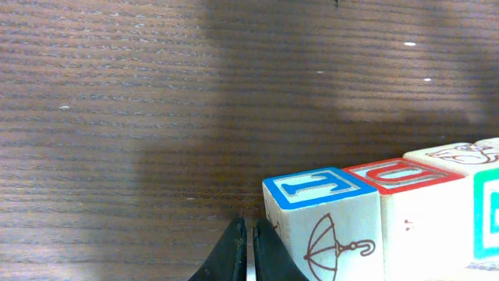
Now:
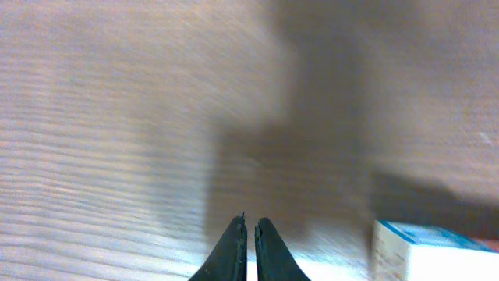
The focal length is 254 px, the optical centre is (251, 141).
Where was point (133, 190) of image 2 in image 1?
out of view
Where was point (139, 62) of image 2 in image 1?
out of view
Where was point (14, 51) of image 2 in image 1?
out of view
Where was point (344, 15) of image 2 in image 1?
out of view
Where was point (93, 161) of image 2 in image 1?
out of view
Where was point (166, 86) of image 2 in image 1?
out of view
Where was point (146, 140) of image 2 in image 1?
out of view
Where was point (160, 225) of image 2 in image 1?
out of view
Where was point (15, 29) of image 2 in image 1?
out of view
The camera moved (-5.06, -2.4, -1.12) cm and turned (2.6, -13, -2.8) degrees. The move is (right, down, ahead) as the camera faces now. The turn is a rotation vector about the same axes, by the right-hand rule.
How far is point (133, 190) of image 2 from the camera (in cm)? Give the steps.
Match in image 1: out of view, so can't triangulate
Depth ~ 12.7 cm
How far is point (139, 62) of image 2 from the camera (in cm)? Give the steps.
Match in image 1: out of view, so can't triangulate
Depth ~ 13.0 cm
